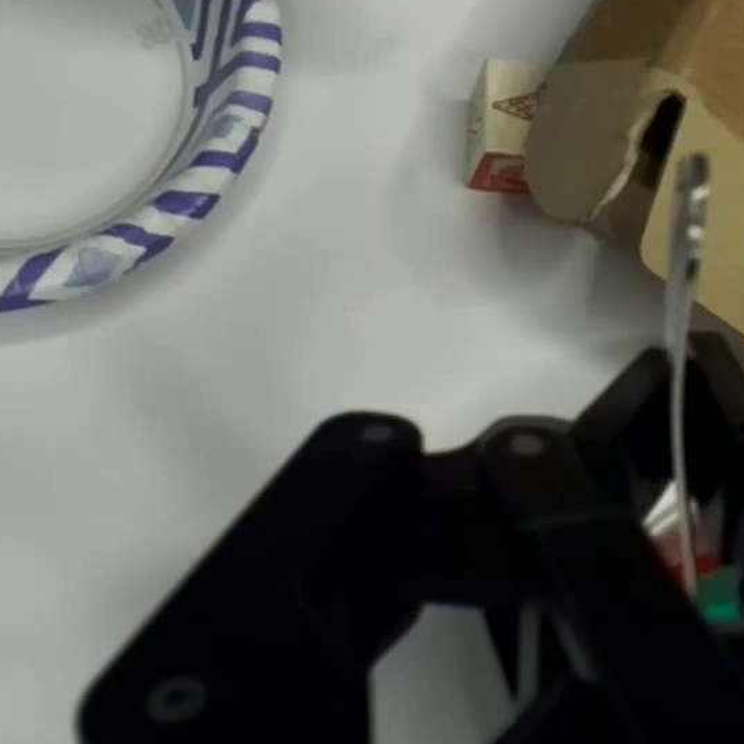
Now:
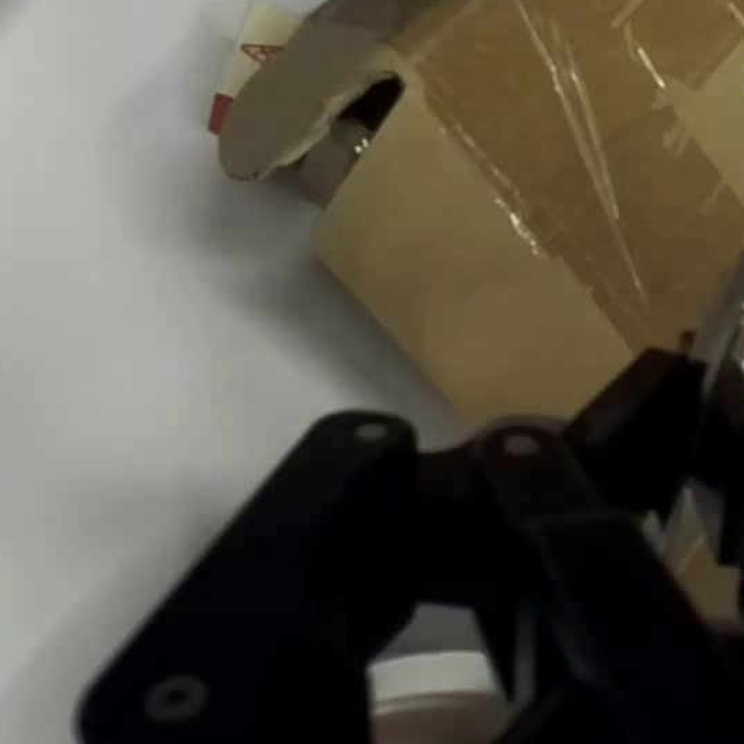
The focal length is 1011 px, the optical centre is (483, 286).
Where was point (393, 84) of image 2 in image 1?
[673, 100]
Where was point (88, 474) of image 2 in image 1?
hidden
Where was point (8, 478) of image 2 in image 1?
hidden
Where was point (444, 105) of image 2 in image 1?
[719, 106]
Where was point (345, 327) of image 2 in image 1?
[635, 327]
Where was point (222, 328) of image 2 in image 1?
[535, 357]
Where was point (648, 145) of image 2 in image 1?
out of view
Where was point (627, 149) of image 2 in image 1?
out of view
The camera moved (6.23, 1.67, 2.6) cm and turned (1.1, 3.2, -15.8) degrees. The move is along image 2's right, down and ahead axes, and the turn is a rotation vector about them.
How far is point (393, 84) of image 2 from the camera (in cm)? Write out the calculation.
Same point in image 1: (673, 100)
Lens distortion: small
With the camera's turn undone = (673, 100) rotated by (-1.1, -3.2, 15.8) degrees = (655, 172)
Parallax in x = 655 - 393 = 262 px
Pixels from centre = 655 - 483 = 172 px
Depth = (focal length * move right - pixels from centre * move ahead) / parallax = (1011 * 6.23 - 172 * 2.6) / 262 = (6298.53 - 447.2) / 262 = 5851.33 / 262 = 22.3 cm
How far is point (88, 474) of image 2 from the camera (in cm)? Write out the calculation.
Same point in image 1: hidden, so can't triangulate
Depth ≈ 25.6 cm
